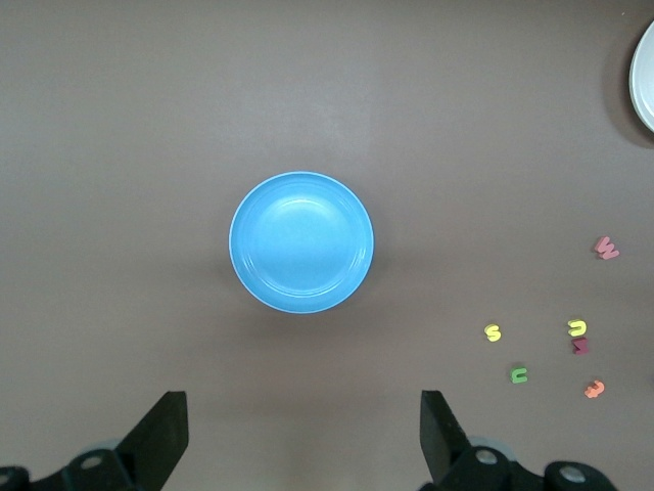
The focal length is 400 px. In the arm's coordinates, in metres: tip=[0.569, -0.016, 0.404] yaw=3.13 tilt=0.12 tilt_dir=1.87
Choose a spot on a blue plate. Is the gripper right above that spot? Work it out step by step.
Blue plate: pixel (300, 234)
Going straight down, the gripper lands at: (312, 236)
Error right in the picture ≈ -0.016 m
Error up in the picture ≈ 0.003 m
Picture right, in the arm's axes = (cos(yaw), sin(yaw)) = (cos(3.13), sin(3.13)) = (-1.000, 0.012)
Picture up, in the arm's axes = (-sin(yaw), cos(yaw)) = (-0.012, -1.000)
Move = error right × picture right + error up × picture up = -0.016 × (-1.000, 0.012) + 0.003 × (-0.012, -1.000) = (0.016, -0.003) m
Target = tip + move = (0.569, -0.016) + (0.016, -0.003) = (0.585, -0.019) m
Length of the move = √(0.016² + (-0.003)²) = 0.016 m
Lined up (within 0.02 m)? 0.016 < 0.02, so yes
